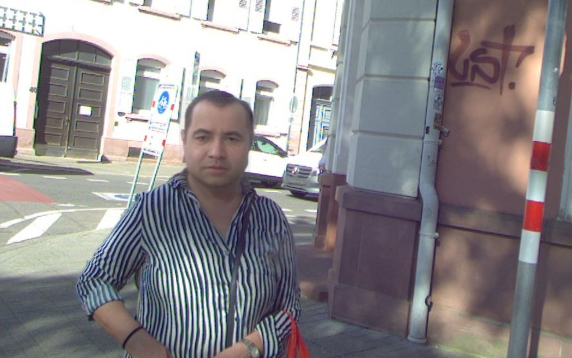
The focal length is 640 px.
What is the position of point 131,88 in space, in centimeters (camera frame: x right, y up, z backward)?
(-510, 290, -2136)

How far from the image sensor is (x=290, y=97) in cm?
2478

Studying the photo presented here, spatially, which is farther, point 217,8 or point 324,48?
point 324,48

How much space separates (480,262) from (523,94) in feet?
3.60

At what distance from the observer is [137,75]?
21630 mm

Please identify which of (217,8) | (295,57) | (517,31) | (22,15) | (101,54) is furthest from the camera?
(295,57)

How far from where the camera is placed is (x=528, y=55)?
13.2ft

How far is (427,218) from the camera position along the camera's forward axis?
421cm

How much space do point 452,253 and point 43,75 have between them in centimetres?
1835

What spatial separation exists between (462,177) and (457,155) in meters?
0.15

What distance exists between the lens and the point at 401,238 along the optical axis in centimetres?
441

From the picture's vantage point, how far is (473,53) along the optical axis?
13.8 ft

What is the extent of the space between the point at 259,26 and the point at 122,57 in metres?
5.39

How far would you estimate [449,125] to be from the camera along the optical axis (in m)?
4.34

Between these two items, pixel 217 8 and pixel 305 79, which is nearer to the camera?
pixel 217 8

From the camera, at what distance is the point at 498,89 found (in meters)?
4.16

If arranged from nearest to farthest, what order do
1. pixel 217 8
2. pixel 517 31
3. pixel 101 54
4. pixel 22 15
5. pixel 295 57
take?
pixel 517 31
pixel 22 15
pixel 101 54
pixel 217 8
pixel 295 57

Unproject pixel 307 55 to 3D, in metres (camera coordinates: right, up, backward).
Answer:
(0.91, 4.71, -25.05)

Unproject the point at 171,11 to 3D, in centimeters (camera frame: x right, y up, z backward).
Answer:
(-394, 559, -2197)

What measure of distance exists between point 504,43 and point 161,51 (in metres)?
18.9

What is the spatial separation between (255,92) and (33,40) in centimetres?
791

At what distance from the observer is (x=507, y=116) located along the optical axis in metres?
4.13

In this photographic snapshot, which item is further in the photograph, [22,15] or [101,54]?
[101,54]
